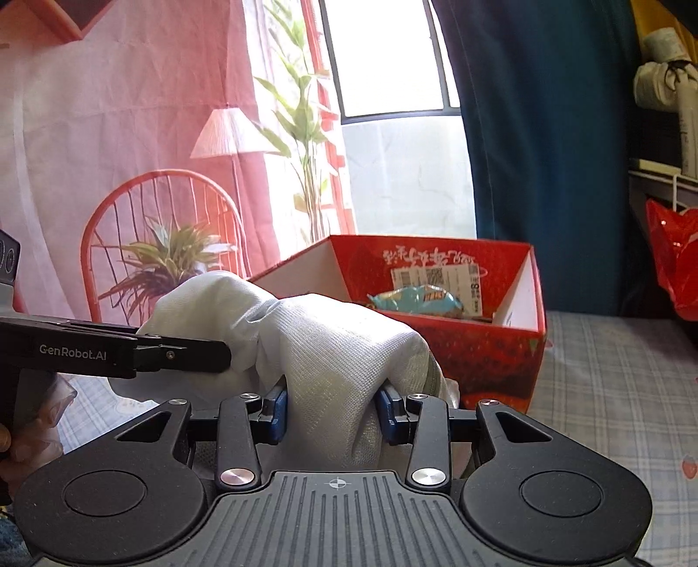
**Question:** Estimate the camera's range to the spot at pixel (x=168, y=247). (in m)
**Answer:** I'd say 0.617 metres.

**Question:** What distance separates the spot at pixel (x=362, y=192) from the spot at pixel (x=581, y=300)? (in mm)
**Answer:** Approximately 1813 millimetres.

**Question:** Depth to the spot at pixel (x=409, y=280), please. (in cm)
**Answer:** Somewhere near 46.8 centimetres.

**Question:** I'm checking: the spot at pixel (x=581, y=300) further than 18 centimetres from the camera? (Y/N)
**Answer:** Y

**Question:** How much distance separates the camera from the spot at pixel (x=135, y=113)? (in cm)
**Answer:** Somewhere near 47.7 centimetres.

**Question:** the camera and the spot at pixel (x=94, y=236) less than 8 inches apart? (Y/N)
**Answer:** N

